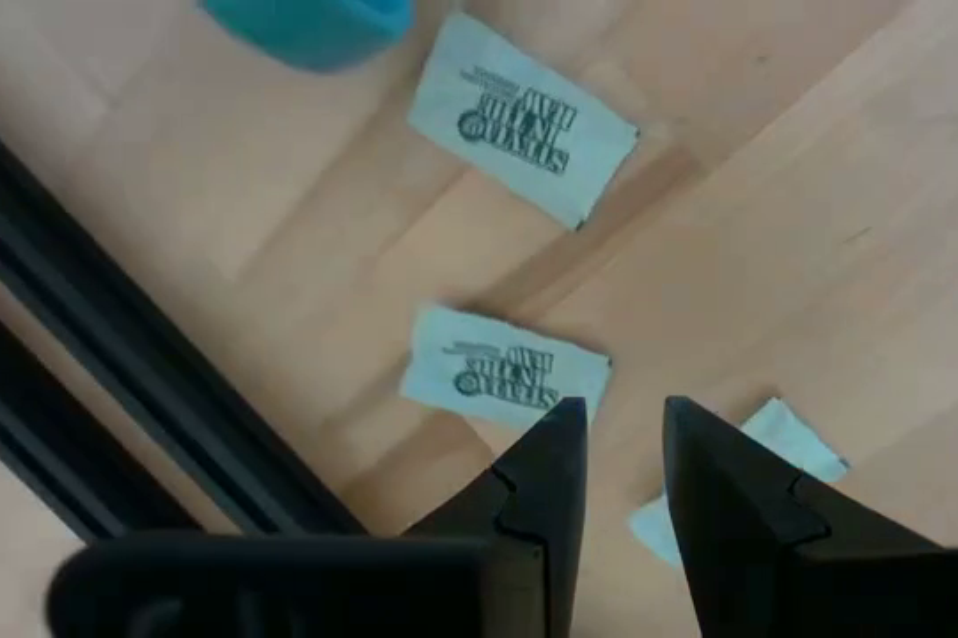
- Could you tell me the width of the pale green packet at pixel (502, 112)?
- 0.032 meters
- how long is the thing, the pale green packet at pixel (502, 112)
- 0.060 meters
